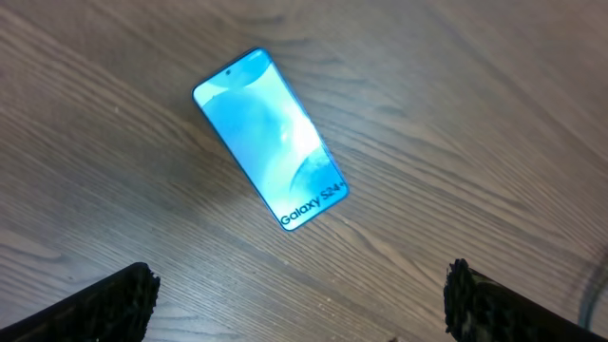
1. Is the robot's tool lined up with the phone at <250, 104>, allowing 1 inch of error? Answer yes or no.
no
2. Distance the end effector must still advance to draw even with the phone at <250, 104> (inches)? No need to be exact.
8
